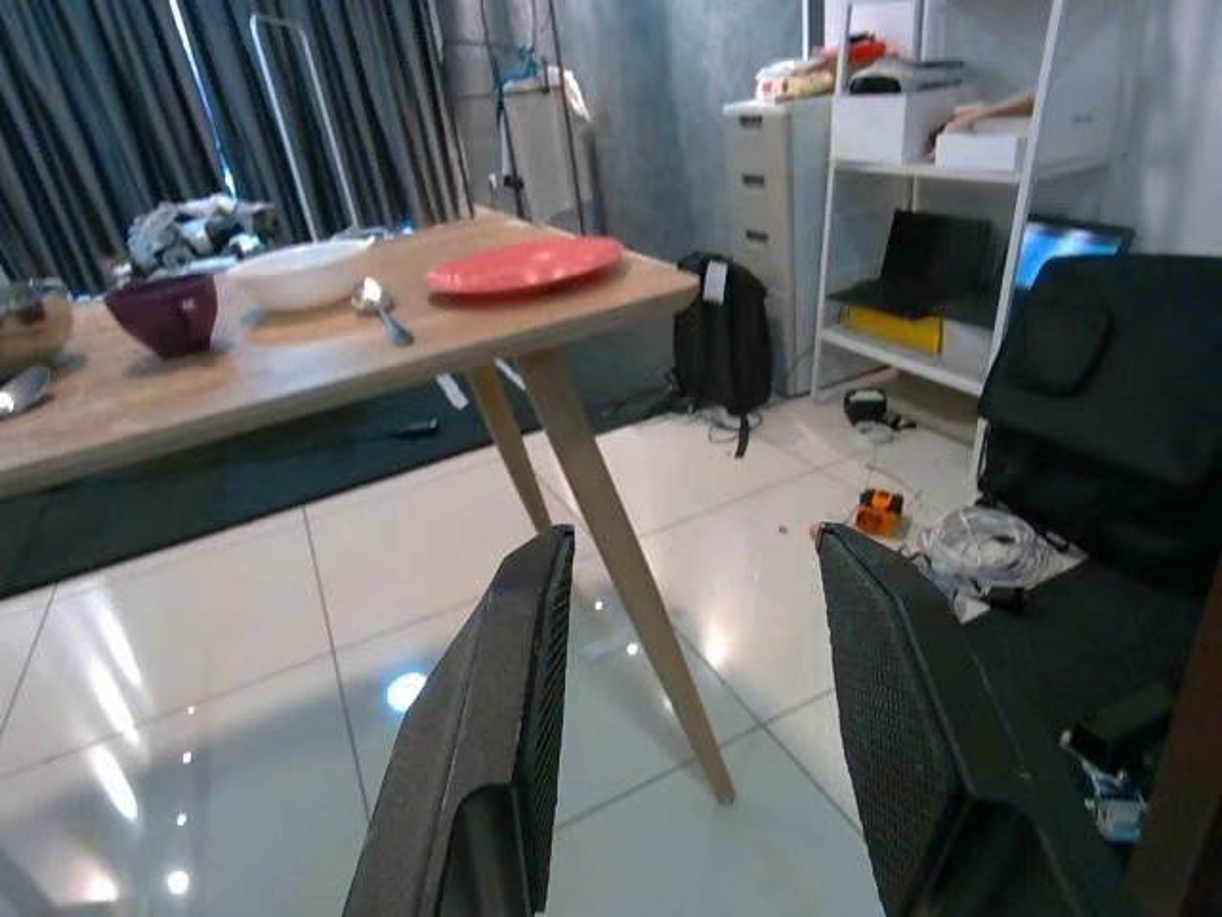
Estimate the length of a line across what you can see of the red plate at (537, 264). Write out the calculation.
Actual size ≈ 19.4 cm
Opposite edges: (428, 283), (620, 251)
Apparent size = √((620 − 428)² + (283 − 251)²) = 195 px
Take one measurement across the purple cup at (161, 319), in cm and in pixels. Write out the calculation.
Actual size ≈ 8.0 cm
Opposite edges: (121, 326), (217, 310)
Apparent size = √((217 − 121)² + (326 − 310)²) = 97 px
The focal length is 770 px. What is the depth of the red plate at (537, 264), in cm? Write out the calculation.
Depth = focal length × actual size / apparent size = 770 × 19.4 / 195 = 76.6 cm
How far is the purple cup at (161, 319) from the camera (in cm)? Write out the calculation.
Depth = focal length × actual size / apparent size = 770 × 8.0 / 97 = 63.5 cm
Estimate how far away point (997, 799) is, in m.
0.064
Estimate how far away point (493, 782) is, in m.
0.065
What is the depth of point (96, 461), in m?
0.518
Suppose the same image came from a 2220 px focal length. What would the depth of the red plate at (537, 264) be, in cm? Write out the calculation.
Depth = focal length × actual size / apparent size = 2220 × 19.4 / 195 = 220.9 cm
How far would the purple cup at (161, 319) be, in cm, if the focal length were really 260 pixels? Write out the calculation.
Depth = focal length × actual size / apparent size = 260 × 8.0 / 97 = 21.4 cm
